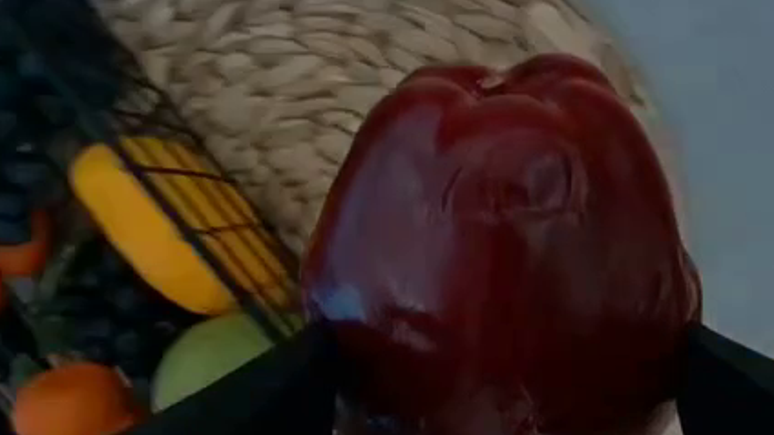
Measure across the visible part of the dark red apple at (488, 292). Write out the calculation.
Actual size ~ 6.1 cm
Opposite edges: (338, 337), (679, 236)
Apparent size = sqrt((679 - 338)**2 + (337 - 236)**2) = 356 px
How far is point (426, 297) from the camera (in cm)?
9.1
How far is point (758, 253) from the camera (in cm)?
30.6
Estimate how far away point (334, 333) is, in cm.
10.1
